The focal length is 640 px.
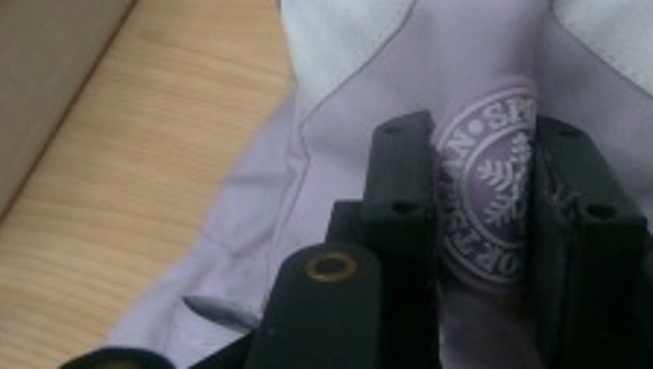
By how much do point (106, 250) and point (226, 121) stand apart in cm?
8.0

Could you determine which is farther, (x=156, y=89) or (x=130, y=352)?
(x=156, y=89)

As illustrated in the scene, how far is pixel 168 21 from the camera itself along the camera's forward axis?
0.36 meters

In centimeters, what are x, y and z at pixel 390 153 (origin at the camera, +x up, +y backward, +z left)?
(0.4, -8.9, -0.9)

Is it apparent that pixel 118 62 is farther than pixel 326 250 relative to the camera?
Yes

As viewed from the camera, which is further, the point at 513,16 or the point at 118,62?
the point at 118,62

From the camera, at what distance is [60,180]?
33.5 cm

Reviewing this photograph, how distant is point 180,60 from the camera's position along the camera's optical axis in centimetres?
34.8

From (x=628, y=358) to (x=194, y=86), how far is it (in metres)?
0.29

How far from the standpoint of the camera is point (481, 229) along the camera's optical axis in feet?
0.29

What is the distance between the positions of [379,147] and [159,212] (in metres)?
0.23

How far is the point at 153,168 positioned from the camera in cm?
32.0

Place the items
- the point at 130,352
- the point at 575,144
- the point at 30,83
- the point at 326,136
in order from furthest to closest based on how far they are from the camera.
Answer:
the point at 30,83 → the point at 326,136 → the point at 575,144 → the point at 130,352

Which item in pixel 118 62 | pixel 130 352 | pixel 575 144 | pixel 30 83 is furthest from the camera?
pixel 118 62

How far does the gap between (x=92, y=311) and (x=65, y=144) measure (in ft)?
0.32

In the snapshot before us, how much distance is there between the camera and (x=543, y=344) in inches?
3.22

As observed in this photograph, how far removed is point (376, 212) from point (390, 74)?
0.03 metres

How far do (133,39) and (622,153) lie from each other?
0.32 m

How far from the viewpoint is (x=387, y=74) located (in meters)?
0.10

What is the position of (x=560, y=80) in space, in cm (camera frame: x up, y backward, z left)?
(1.6, -9.7, -3.7)

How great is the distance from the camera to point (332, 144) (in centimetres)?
11.7

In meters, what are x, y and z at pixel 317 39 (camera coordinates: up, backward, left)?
(0.025, -0.110, 0.001)

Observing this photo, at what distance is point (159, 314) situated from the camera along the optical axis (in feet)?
0.88
